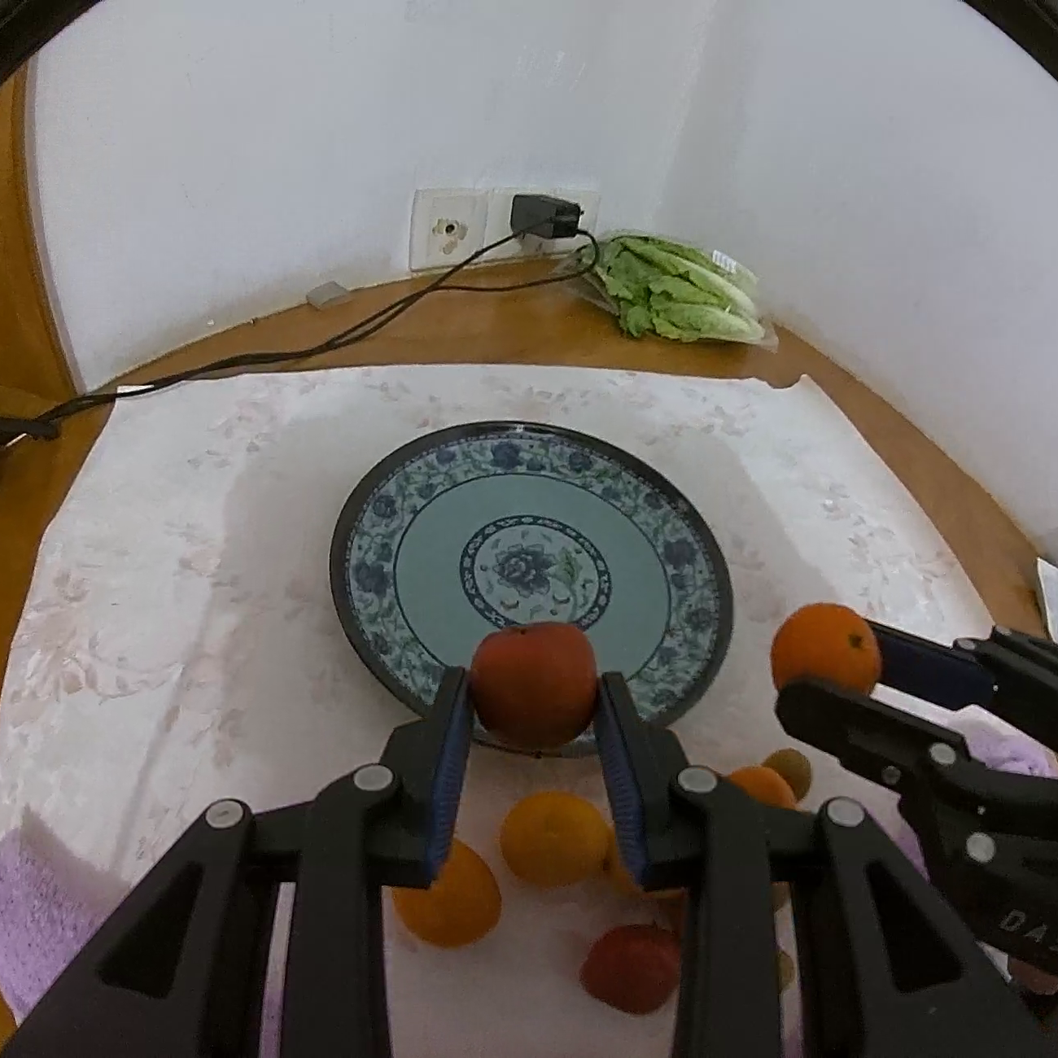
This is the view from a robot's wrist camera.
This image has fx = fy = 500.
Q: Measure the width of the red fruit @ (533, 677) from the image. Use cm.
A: 2.8 cm
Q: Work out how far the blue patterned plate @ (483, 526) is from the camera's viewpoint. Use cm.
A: 23.2 cm
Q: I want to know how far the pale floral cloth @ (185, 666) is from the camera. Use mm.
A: 163 mm
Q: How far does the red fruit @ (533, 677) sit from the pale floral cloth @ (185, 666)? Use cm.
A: 15.2 cm
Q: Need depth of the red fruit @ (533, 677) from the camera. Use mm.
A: 105 mm
